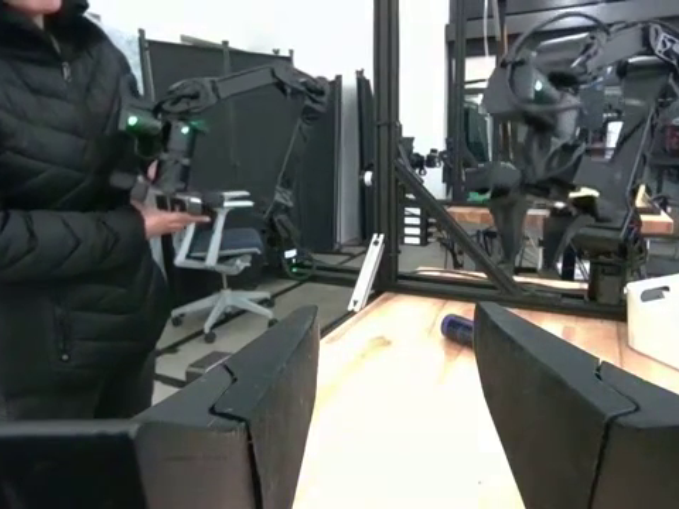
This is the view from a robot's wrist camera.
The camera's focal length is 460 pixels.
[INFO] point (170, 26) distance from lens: 3.3 meters
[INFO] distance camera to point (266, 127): 3.4 meters
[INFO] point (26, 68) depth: 0.6 meters
